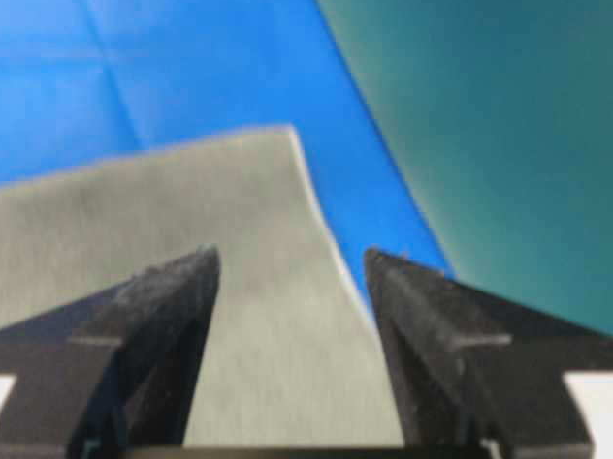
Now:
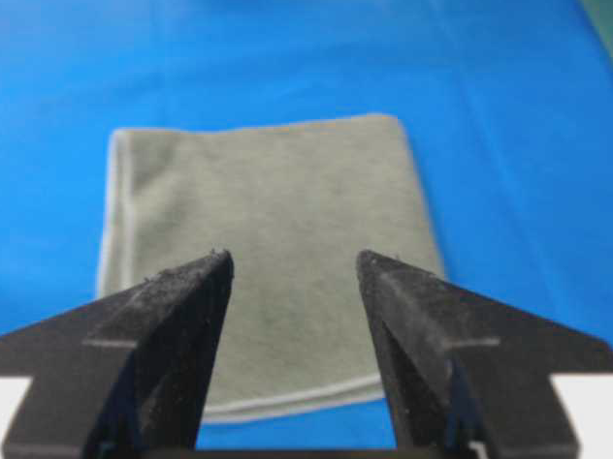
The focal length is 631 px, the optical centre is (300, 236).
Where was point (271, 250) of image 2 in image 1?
out of view
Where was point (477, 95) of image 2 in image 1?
[157, 114]
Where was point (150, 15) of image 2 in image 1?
out of view
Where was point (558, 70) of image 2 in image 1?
[272, 55]
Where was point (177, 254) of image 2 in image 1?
out of view
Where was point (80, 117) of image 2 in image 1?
out of view
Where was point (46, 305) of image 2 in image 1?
out of view
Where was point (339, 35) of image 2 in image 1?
out of view
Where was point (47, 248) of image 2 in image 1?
out of view
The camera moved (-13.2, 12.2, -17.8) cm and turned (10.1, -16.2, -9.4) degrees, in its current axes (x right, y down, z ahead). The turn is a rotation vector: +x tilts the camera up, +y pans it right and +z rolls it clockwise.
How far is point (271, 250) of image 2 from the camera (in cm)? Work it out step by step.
Same point in image 1: out of view, so can't triangulate
Estimated depth ≈ 47.9 cm
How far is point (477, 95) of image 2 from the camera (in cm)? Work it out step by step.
Same point in image 1: (157, 114)
Lens distortion: small
Corrected for the turn = (157, 114) rotated by (-10.1, 16.2, 9.4) degrees = (350, 222)
Parallax in x = 350 - 477 = -127 px
Pixels from centre = 350 - 300 = 50 px
Depth = (focal length × move right - pixels from centre × move ahead) / parallax = (631 × (-13.2) - 50 × (-17.8)) / (-127) = (-8329.2 - (-890)) / (-127) = -7439.2 / (-127) = 58.6 cm
